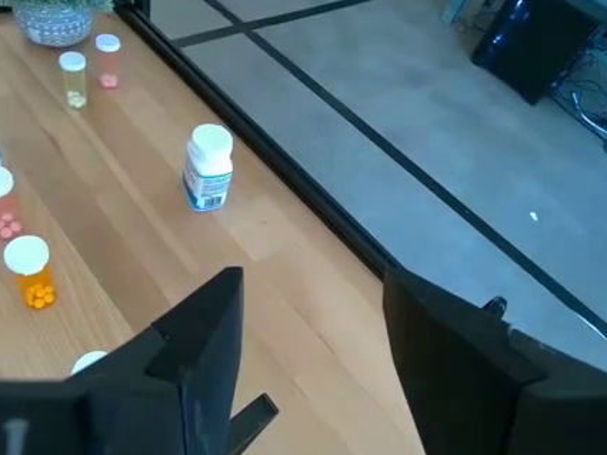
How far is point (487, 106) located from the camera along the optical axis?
2560 mm

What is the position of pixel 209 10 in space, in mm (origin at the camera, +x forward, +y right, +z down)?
(2407, -509, -1171)

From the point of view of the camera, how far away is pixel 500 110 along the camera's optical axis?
256.3cm

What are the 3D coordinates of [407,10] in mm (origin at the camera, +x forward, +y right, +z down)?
(3075, 689, -1448)

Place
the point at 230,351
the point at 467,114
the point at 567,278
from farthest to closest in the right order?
the point at 467,114, the point at 567,278, the point at 230,351

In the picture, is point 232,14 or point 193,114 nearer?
point 193,114

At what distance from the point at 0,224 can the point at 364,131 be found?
1.887 metres

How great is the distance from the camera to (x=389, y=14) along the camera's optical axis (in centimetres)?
295.5

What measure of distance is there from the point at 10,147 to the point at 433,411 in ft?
1.696

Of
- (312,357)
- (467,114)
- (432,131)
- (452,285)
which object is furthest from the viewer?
(467,114)

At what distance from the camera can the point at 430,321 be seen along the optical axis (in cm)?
8.5

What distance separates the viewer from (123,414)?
4.5cm

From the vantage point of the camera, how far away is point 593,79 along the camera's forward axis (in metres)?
3.135

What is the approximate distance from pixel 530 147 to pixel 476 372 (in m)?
2.622

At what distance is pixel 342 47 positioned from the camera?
253.4 centimetres

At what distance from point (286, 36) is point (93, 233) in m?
2.271

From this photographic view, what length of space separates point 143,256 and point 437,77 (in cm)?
250.8

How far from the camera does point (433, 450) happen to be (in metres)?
0.086

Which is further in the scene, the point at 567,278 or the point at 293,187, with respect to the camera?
the point at 567,278

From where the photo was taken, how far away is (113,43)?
0.517 m

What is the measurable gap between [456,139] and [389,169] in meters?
0.502

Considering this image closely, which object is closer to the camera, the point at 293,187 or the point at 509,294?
the point at 293,187

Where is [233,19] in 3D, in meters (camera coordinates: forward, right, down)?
(2.415, -0.378, -1.123)
